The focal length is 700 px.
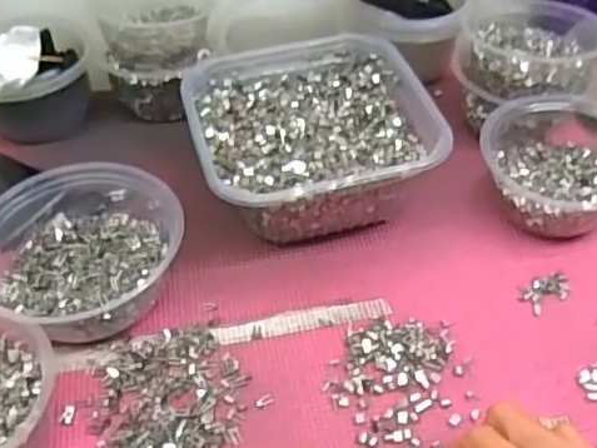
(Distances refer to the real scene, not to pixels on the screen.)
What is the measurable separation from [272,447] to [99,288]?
0.146 metres

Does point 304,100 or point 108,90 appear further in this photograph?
point 108,90

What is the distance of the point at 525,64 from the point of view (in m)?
0.532

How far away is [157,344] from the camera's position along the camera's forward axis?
46.2cm

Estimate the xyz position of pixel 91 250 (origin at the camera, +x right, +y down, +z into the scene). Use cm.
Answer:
(-14.7, 1.9, 50.6)

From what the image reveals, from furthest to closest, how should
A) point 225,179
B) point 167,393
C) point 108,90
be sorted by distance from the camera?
point 108,90, point 225,179, point 167,393

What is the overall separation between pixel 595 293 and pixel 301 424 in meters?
0.223

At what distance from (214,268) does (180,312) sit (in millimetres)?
44

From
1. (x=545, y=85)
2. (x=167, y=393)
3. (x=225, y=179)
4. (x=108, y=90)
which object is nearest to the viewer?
(x=167, y=393)

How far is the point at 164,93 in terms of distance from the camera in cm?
60.5

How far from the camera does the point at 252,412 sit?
43.0 cm

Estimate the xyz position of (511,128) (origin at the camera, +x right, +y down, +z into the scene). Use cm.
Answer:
(17.2, -7.7, 56.2)

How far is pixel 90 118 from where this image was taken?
63.3 centimetres

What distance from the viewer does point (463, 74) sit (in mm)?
569

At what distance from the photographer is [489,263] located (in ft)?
1.643

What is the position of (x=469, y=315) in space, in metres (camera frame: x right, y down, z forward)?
(0.116, 0.062, 0.470)

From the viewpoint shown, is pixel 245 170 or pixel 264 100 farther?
pixel 264 100

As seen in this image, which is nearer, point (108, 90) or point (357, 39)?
point (357, 39)

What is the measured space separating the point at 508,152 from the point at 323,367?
0.229 meters

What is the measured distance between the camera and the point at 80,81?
2.023 feet

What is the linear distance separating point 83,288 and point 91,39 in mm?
260

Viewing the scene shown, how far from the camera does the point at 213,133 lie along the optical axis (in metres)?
0.519

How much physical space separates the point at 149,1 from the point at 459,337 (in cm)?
40.5
